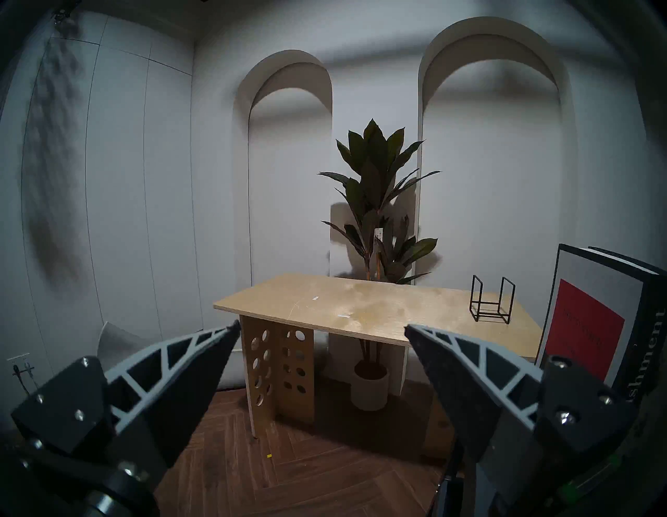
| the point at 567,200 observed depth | 115 centimeters |
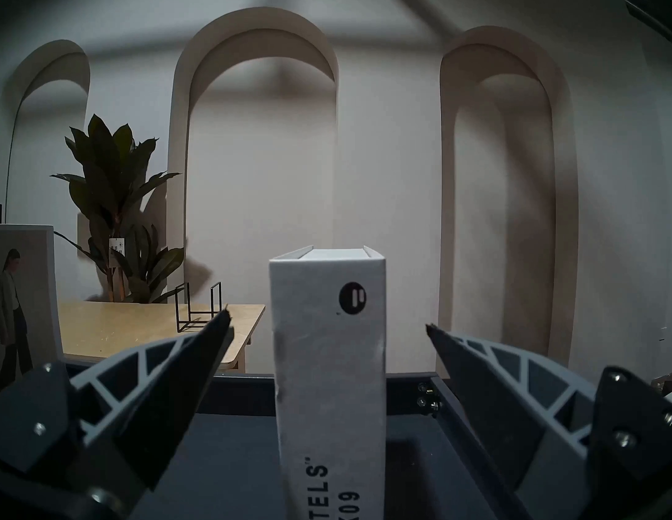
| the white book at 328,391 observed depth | 13 centimeters |
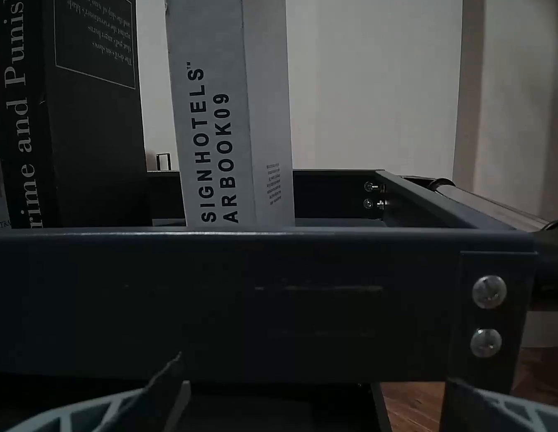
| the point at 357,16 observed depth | 144 centimeters |
